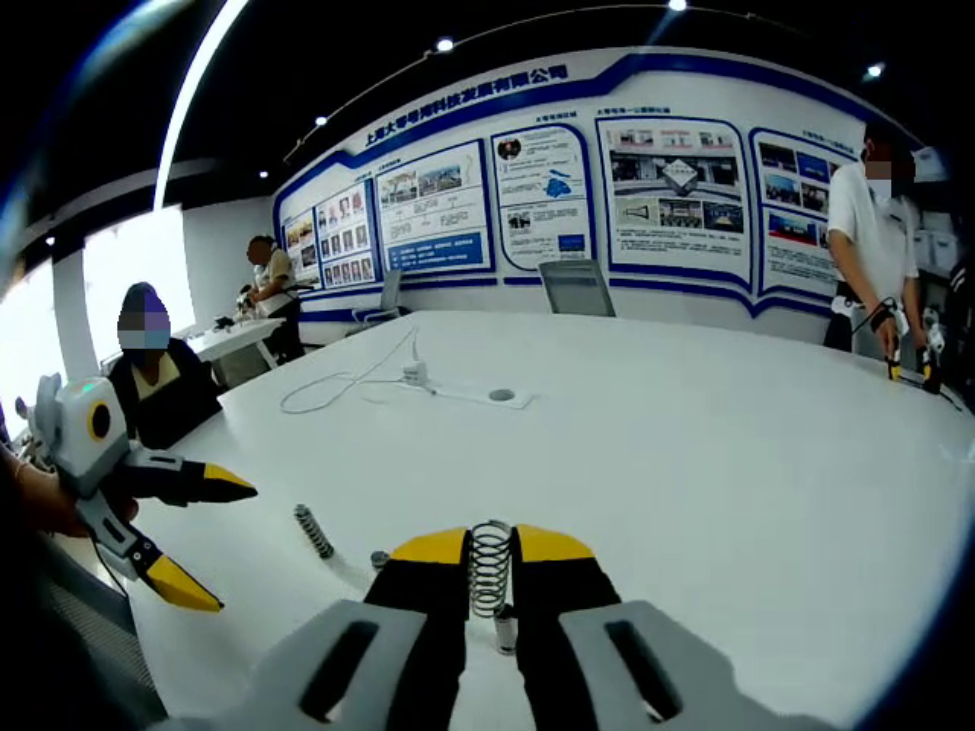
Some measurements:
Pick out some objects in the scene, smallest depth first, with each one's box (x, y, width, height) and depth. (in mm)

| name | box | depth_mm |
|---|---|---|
| small metal cylinder | [494, 603, 22, 52] | 127 |
| white power plug | [404, 359, 24, 29] | 546 |
| gray office chair | [538, 259, 77, 58] | 1450 |
| framed wall poster | [597, 117, 154, 174] | 1475 |
| framed wall poster | [491, 125, 102, 146] | 1843 |
| framed wall poster | [376, 140, 118, 134] | 2376 |
| gray office chair | [352, 270, 50, 59] | 2684 |
| framed wall poster | [314, 181, 62, 110] | 2932 |
| framed wall poster | [283, 210, 37, 76] | 3355 |

